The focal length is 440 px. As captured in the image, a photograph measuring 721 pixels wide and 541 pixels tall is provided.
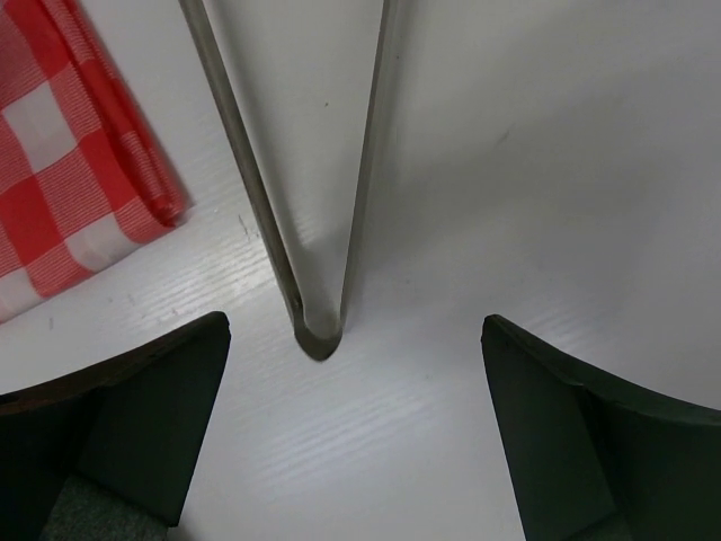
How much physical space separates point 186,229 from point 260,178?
4.4 centimetres

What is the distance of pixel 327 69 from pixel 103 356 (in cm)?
17.9

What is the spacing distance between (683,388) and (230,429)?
0.718 feet

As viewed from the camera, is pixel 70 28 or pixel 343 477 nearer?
pixel 70 28

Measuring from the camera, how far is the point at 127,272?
21.2cm

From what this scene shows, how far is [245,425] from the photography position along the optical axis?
224 millimetres

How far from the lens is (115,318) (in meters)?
0.218

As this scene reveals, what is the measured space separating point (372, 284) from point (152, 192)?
105mm

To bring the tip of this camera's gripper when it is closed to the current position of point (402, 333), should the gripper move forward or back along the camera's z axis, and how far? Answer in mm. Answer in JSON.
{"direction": "forward", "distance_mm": 58}

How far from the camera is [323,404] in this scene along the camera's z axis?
0.715 feet

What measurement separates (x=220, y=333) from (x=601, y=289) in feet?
0.527

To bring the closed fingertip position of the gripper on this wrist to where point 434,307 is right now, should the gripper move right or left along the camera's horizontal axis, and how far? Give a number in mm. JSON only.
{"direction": "right", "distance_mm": 35}

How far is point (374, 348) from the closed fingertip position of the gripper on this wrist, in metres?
0.064

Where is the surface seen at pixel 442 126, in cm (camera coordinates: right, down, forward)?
(3.0, -6.0, 18.8)

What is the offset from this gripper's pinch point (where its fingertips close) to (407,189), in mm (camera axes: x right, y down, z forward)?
(22, -53, 45)

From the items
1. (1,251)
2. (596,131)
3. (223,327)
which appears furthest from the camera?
(1,251)

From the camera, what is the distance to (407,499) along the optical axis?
225 mm

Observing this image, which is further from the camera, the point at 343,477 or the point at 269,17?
the point at 343,477

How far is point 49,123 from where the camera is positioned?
0.629 feet

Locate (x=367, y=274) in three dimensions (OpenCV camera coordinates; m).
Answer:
(-0.001, 0.003, 0.203)

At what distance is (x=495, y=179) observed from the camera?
0.190m

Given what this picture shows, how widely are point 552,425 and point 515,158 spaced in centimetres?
12.7

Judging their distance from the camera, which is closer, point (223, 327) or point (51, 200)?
point (223, 327)

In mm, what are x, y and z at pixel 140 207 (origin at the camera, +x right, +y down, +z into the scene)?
(-99, -25, 188)

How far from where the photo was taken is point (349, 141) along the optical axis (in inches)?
7.57

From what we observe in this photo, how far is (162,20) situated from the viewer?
0.617 feet

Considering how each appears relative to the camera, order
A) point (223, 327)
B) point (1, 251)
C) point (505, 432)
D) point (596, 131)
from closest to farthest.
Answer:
point (505, 432) → point (223, 327) → point (596, 131) → point (1, 251)
